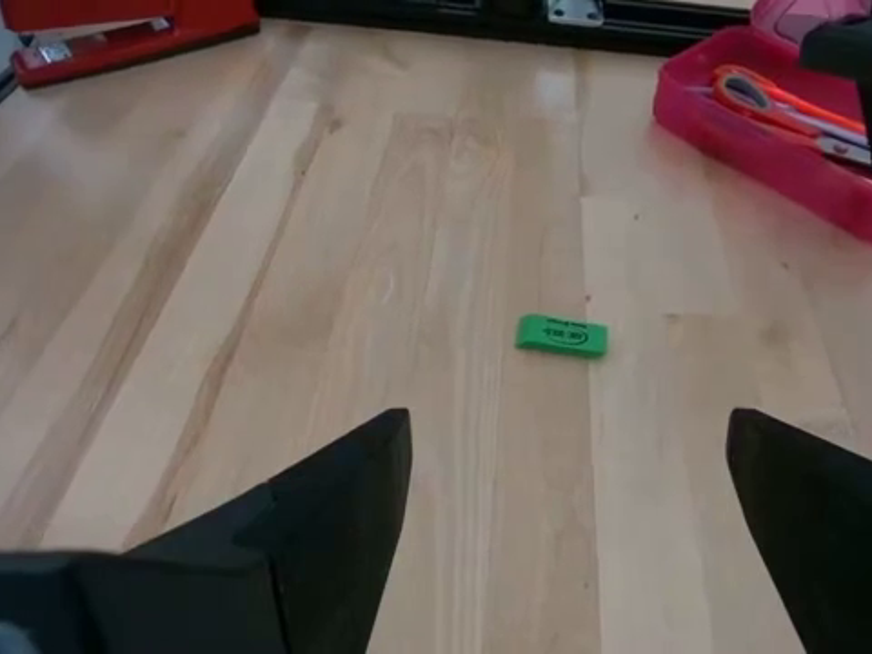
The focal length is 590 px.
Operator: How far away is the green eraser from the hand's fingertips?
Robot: Approx. 0.214m
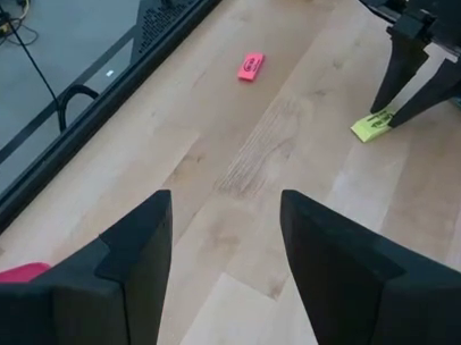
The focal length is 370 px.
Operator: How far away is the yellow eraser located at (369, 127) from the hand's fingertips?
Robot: Approx. 0.288m
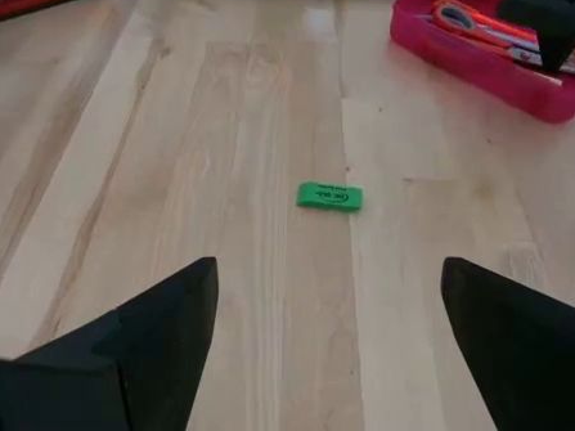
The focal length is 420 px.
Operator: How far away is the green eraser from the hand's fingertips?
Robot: Approx. 0.213m
